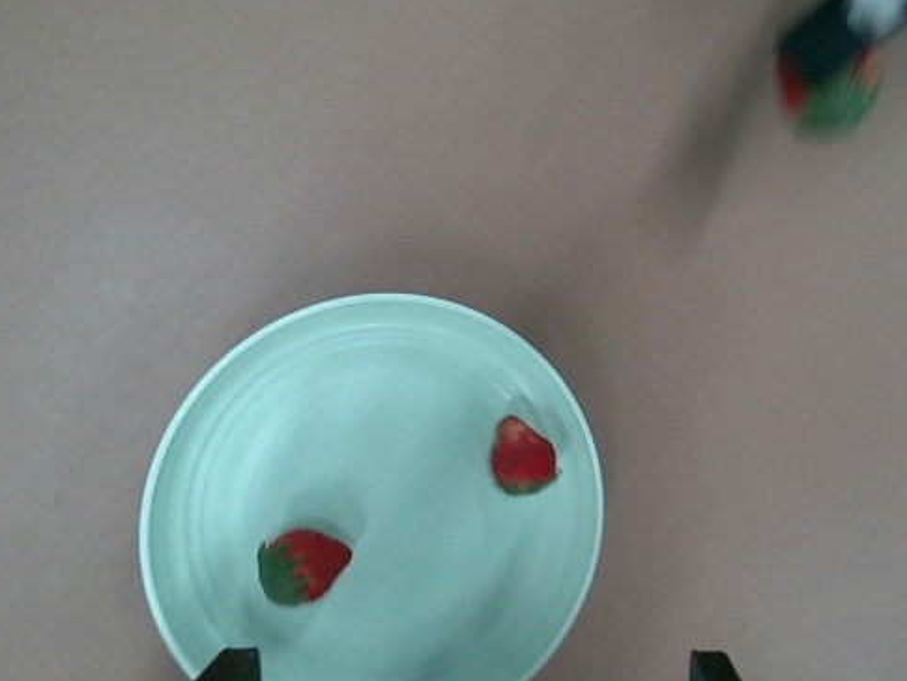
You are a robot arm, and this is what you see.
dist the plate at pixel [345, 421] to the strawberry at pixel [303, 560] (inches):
2.5
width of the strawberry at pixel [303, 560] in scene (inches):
1.4
